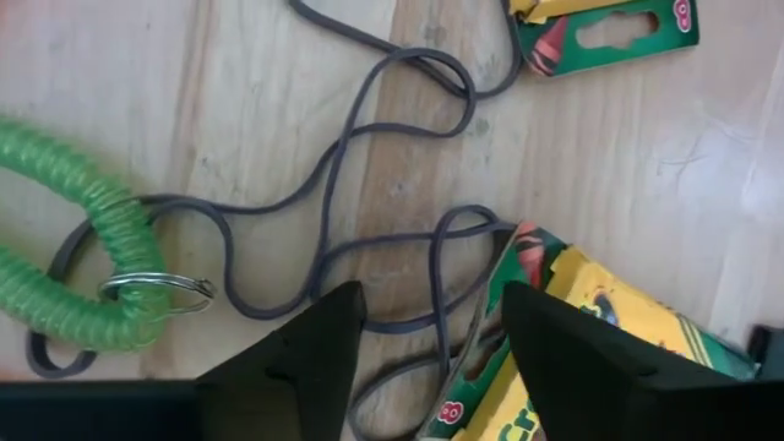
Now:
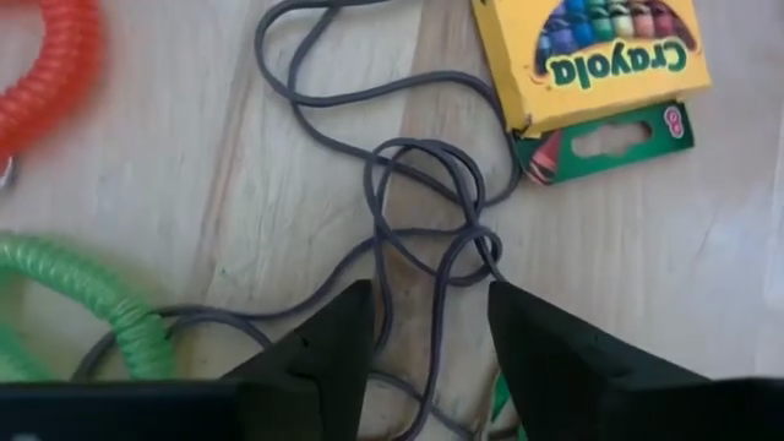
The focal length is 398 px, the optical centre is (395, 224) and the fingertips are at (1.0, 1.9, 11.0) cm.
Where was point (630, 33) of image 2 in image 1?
out of view
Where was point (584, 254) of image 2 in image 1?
[579, 154]
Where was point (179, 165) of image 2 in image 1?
[145, 33]
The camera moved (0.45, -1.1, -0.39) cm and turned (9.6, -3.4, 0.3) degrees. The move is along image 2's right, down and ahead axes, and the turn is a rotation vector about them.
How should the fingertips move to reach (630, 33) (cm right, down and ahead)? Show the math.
Match in image 1: out of view, so can't triangulate
Depth ≈ 11.8 cm
Right of the camera = (x − centre x) × depth ÷ focal length = (630 − 395) × 11.8 ÷ 398 = 7.0 cm
Down from the camera = (y − centre y) × depth ÷ focal length = (33 − 224) × 11.8 ÷ 398 = -5.7 cm
Offset = (right, down, depth) − fingertips = (7.0, -5.7, 11.8) − (1.0, 1.9, 11.0) = (6.0, -7.6, 0.8) cm
Would closing now pinch that exact spot? no
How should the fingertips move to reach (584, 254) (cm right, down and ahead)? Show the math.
Match in image 1: (579, 154)
Lens distortion: small
Without the rotation = (579, 154) rotated by (-9.6, 3.4, -0.3) degrees = (605, 219)
Disparity in y = 219 − 254 = -35 px
Pixels from centre = 219 − 224 = -5 px
Depth = (focal length × move down − pixels from centre × move ahead) ÷ disparity = (398 × (-1.1) − (-5) × (-0.39)) ÷ (-35) = (-437.8 − 1.95) ÷ (-35) = -439.75 ÷ (-35) = 12.6 cm
Right of the camera = (x − centre x) × depth ÷ focal length = (584 − 395) × 12.6 ÷ 398 = 6.0 cm
Down from the camera = (y − centre y) × depth ÷ focal length = (254 − 224) × 12.6 ÷ 398 = 0.9 cm
Offset = (right, down, depth) − fingertips = (6.0, 0.9, 12.6) − (1.0, 1.9, 11.0) = (5.0, -1.0, 1.6) cm
Would closing now pinch that exact spot? no
